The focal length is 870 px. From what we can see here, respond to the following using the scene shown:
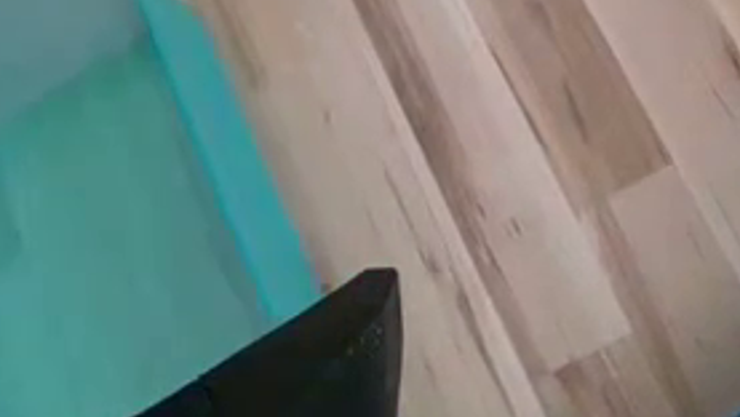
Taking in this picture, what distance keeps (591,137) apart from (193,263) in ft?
0.582

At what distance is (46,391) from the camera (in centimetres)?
40.6

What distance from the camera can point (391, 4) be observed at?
1.238ft

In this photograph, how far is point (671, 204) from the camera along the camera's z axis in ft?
1.049

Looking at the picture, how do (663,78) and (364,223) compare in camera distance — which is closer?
(663,78)

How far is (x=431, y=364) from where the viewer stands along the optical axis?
0.346 meters

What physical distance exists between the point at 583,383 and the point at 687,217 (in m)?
0.074

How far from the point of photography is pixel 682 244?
316 millimetres

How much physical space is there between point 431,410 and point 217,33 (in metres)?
0.193

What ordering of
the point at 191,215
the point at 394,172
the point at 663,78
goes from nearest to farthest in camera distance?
the point at 663,78 → the point at 394,172 → the point at 191,215

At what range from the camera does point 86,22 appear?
40.3 centimetres

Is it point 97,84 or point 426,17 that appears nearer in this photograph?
point 426,17

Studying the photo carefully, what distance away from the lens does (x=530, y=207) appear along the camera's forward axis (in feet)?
1.117

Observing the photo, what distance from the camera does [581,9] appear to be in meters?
0.345

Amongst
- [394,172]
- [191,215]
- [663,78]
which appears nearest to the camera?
[663,78]

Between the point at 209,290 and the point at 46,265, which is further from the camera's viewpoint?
the point at 46,265

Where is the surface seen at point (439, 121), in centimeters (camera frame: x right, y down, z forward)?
(3.0, -3.6, 36.0)

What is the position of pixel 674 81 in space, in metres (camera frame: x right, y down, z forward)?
(0.120, -0.050, 0.326)

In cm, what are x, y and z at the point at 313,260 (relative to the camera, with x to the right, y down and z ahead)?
(-2.1, 2.1, 37.1)

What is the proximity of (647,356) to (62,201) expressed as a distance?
0.267 meters

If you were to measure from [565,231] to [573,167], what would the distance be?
0.026 m

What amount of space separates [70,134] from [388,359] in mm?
357

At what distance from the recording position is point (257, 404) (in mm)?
73
